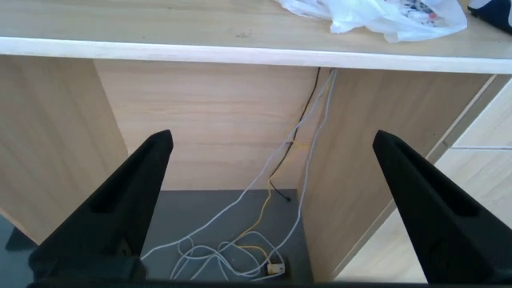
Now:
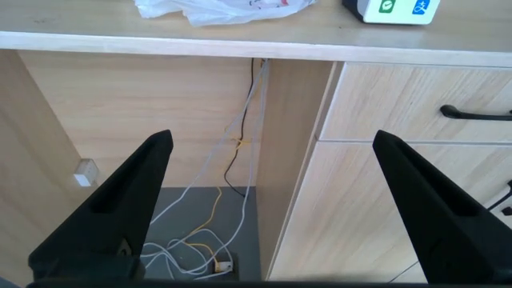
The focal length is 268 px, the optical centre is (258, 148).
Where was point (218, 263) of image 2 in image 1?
[271, 265]
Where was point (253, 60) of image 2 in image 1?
[319, 69]
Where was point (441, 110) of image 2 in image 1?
out of view
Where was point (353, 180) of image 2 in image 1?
[464, 184]
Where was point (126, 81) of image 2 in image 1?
[192, 87]
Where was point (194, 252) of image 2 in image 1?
[245, 254]
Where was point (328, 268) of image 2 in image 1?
[395, 268]
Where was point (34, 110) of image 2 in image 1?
[103, 115]
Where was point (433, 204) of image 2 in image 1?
on the gripper
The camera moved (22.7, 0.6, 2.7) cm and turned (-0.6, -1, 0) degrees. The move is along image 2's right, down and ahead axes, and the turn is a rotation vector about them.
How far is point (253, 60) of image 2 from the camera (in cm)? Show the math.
Same point in image 1: (319, 69)
Lens distortion: small
With the camera's turn undone = (319, 69) rotated by (0.6, 1, 0) degrees = (324, 66)
Disparity in x = 324 - 253 = 71 px
Pixels from centre = 324 - 258 = 66 px
Depth = (focal length · move right - pixels from centre · move ahead) / disparity = (268 · 22.7 - 66 · 2.7) / 71 = (6083.6 - 178.2) / 71 = 5905.4 / 71 = 83.2 cm
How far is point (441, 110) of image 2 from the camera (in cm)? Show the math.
Same point in image 1: out of view, so can't triangulate
Depth by eye ≈ 35.7 cm
